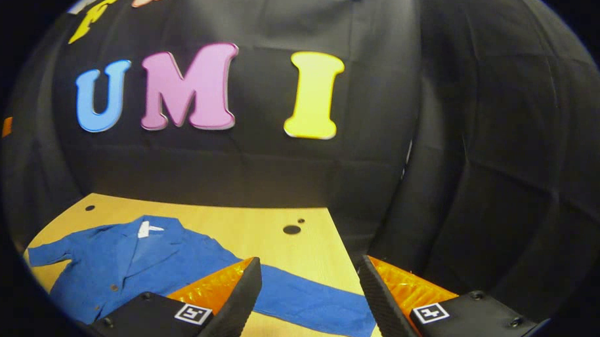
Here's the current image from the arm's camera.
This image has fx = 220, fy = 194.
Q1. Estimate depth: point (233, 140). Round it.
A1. It's about 66 cm away.

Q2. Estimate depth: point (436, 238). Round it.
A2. It's about 56 cm away.

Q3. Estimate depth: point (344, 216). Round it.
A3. It's about 80 cm away.

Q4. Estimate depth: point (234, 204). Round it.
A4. It's about 74 cm away.

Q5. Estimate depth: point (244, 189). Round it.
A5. It's about 72 cm away.

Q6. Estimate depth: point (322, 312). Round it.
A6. It's about 30 cm away.

